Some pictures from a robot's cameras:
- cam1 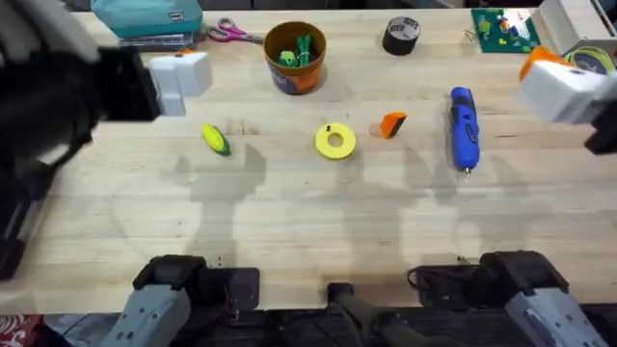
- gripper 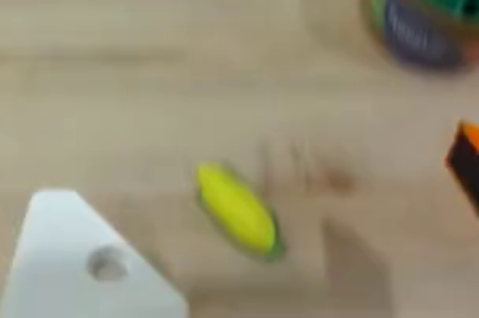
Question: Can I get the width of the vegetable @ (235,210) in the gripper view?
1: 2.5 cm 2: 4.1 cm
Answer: 2

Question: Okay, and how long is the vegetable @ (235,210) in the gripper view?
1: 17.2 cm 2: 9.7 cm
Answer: 2

